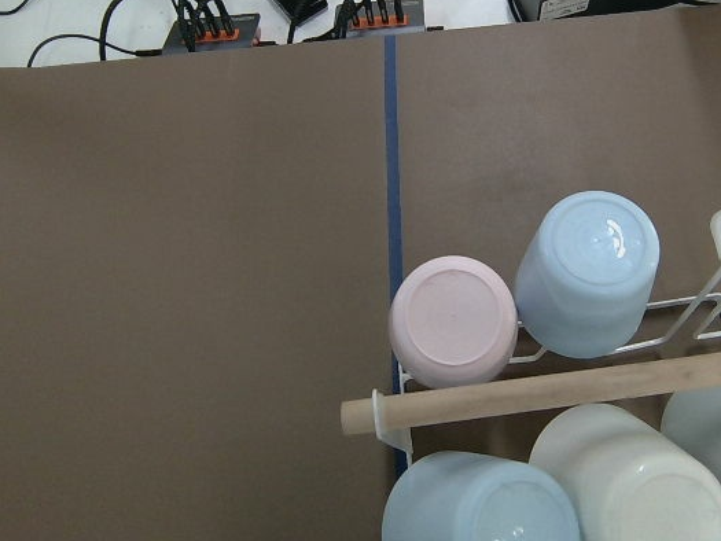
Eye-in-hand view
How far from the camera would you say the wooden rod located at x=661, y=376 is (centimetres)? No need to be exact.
Looks like 26 centimetres.
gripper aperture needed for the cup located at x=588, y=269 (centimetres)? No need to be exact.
Best guess: 6 centimetres.
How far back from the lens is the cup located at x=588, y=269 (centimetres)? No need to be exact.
Estimated at 30 centimetres.
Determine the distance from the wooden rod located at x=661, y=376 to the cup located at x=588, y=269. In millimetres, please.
That's roughly 58 millimetres.
